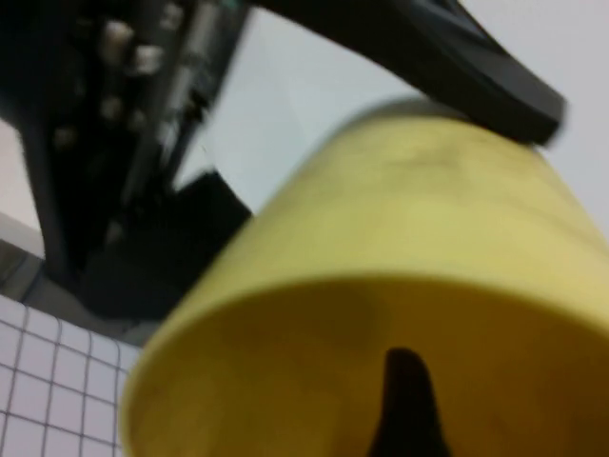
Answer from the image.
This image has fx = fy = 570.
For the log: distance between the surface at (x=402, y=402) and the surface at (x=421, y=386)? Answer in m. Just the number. 0.008
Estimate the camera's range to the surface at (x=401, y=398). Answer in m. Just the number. 0.092
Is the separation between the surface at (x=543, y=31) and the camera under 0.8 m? Yes
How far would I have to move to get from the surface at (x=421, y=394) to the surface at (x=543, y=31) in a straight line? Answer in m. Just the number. 0.558
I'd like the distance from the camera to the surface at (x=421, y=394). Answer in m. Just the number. 0.094
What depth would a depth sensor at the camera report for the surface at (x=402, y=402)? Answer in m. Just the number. 0.090
